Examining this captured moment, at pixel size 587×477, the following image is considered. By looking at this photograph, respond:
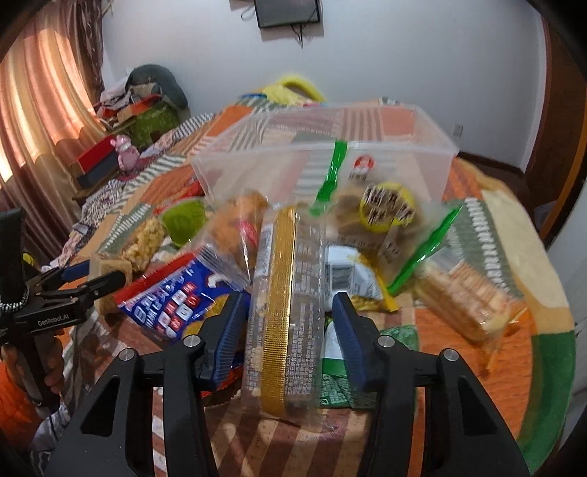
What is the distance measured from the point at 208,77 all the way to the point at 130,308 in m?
1.773

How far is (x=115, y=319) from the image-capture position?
19.2 centimetres

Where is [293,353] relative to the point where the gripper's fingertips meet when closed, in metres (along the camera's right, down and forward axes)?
(0.001, 0.008, -0.044)

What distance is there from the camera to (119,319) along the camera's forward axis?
0.628ft

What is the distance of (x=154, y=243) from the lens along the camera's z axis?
0.257 meters

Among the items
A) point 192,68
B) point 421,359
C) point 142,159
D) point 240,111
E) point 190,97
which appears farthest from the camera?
point 190,97

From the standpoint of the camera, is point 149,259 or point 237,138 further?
point 237,138

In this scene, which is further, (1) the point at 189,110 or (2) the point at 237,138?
(1) the point at 189,110

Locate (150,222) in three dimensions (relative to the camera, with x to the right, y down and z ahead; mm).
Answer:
(-184, -29, 264)

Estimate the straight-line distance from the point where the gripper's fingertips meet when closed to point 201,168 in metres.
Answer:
0.194

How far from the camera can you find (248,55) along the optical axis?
1.120 meters

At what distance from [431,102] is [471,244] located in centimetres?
158.9

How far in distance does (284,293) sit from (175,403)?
65 millimetres

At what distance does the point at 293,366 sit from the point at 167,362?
49 mm

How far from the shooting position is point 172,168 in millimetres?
562

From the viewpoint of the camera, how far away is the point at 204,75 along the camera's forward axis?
125.0 centimetres

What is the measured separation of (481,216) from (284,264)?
22.2 cm

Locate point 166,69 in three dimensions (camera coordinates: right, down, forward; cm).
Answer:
(-92.4, -132.5, 114.8)

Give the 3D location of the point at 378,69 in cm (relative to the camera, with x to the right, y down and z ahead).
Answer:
(58.3, -112.4, 104.4)

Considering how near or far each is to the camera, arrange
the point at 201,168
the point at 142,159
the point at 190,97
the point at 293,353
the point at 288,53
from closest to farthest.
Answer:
the point at 293,353
the point at 201,168
the point at 142,159
the point at 288,53
the point at 190,97

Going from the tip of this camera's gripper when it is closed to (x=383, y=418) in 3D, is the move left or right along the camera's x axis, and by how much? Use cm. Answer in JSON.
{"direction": "right", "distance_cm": 2.4}

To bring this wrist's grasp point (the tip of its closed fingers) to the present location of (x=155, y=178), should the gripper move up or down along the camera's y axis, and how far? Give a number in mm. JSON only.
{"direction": "up", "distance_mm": 215}

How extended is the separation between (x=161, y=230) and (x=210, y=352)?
247mm

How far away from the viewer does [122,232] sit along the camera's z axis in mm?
316

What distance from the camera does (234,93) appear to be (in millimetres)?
1361

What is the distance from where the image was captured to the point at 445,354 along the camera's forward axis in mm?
62

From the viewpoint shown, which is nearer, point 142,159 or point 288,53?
point 142,159
